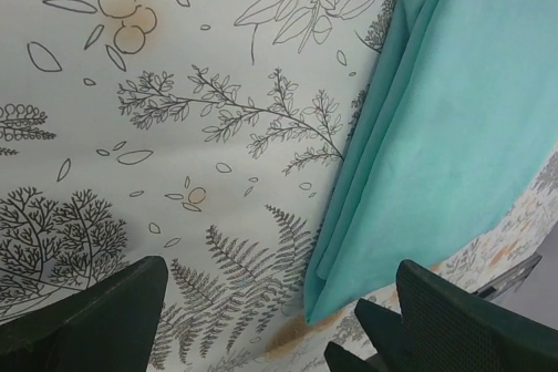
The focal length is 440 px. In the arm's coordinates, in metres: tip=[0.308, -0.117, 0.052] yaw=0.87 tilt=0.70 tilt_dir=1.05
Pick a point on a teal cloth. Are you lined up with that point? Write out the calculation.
Teal cloth: at (503, 39)
Spot straight below the gripper: (214, 208)
Gap right in the picture ≈ 0.147 m
Gap up in the picture ≈ 0.038 m
Picture right, in the arm's axes = (cos(yaw), sin(yaw)) = (cos(0.87), sin(0.87)) = (0.645, 0.764)
Picture up, in the arm's axes = (-sin(yaw), cos(yaw)) = (-0.764, 0.645)
Move = gap right × picture right + gap up × picture up = 0.147 × (0.645, 0.764) + 0.038 × (-0.764, 0.645) = (0.066, 0.137) m
Goal = tip + move = (0.308, -0.117) + (0.066, 0.137) = (0.374, 0.020) m
Distance to move = √(0.066² + 0.137²) = 0.152 m
Lined up (within 0.02 m)? 0.152 ≥ 0.02, so no
